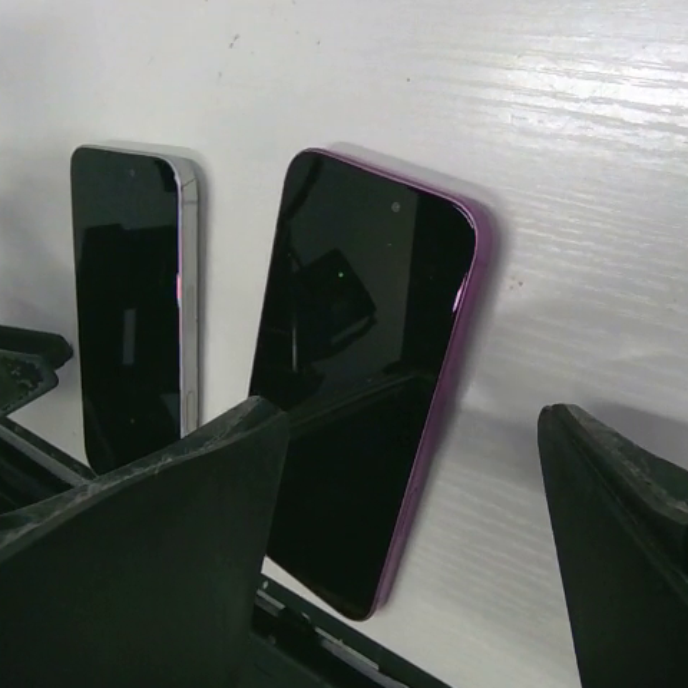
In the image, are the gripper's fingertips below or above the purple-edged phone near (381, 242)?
Below

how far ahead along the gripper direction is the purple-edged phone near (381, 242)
Roughly 54 mm

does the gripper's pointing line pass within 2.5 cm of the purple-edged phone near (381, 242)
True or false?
True

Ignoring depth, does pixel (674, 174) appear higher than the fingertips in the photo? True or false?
True

